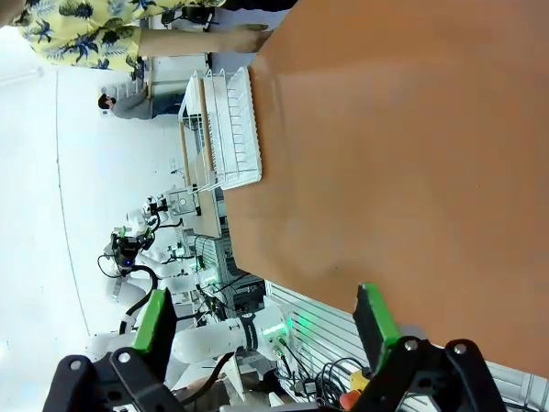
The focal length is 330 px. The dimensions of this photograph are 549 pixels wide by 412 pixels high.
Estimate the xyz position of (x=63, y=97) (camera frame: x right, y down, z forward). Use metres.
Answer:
(-2.381, -1.240, 3.100)

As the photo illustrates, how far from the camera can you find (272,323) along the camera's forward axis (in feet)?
3.401

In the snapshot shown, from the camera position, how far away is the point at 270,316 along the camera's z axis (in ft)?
3.468

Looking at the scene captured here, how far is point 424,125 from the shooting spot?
36.8 cm

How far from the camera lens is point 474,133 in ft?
0.989

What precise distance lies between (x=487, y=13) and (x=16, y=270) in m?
4.020

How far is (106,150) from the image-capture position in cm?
331.3

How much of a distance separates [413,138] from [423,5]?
6.69 inches

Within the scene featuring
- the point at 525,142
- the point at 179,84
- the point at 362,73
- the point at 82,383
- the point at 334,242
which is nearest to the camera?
the point at 82,383

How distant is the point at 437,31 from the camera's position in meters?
0.316

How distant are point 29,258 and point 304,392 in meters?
3.337

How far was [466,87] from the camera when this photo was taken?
0.978 ft

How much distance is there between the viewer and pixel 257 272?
1072 millimetres

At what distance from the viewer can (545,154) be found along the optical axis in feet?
0.741

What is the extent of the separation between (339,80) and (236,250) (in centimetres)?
89.8

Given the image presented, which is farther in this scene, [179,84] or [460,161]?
[179,84]

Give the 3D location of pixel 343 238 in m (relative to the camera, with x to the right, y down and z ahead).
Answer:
(0.121, 0.056, 0.572)

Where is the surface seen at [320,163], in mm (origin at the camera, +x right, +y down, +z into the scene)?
(87, -79, 615)

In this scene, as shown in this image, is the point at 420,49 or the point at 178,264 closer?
the point at 420,49

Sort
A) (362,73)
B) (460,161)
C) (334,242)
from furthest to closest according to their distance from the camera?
(334,242) → (362,73) → (460,161)

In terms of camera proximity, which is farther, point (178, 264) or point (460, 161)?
point (178, 264)

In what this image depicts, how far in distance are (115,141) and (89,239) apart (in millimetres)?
1107

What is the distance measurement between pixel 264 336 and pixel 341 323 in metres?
0.326
